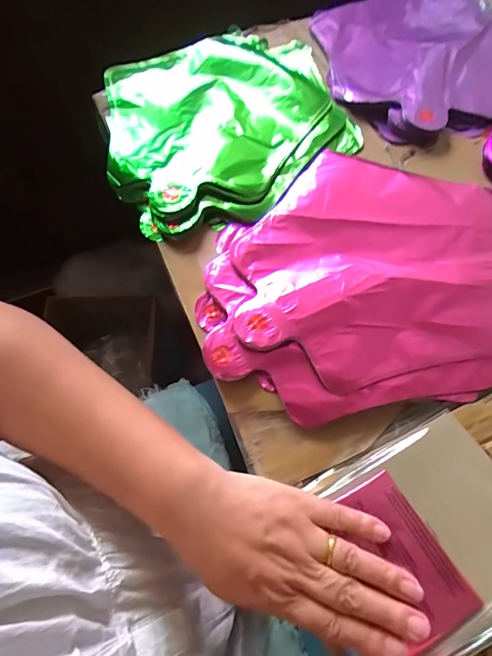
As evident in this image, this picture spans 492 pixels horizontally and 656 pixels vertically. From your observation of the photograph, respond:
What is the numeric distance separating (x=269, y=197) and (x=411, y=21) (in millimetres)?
339

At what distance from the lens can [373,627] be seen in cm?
23.8

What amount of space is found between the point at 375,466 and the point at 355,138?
0.326m

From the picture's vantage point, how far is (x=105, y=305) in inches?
34.66

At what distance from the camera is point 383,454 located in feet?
0.956

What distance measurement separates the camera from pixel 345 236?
36.0cm

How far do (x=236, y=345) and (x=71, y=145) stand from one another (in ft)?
1.673

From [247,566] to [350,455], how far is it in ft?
0.349

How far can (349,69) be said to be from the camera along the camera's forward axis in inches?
18.42

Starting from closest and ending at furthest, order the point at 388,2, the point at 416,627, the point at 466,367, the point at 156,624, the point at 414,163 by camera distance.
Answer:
the point at 416,627
the point at 156,624
the point at 466,367
the point at 414,163
the point at 388,2

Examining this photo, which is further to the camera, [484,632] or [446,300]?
[446,300]

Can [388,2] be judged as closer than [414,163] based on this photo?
No

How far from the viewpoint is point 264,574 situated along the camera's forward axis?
0.244 meters

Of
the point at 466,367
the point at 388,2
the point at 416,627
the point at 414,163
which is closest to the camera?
the point at 416,627

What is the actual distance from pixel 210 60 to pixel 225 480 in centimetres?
46.8

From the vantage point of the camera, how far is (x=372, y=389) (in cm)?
30.3

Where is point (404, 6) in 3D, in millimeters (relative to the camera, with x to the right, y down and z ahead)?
(205, -416, 527)

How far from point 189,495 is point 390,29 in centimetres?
57.6

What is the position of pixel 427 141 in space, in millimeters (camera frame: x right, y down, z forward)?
(189, -193, 421)

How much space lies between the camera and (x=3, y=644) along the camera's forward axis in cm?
15.9

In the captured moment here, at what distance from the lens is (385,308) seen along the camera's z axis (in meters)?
0.326

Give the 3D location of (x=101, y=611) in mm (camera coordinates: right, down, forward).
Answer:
(-81, 159, 222)
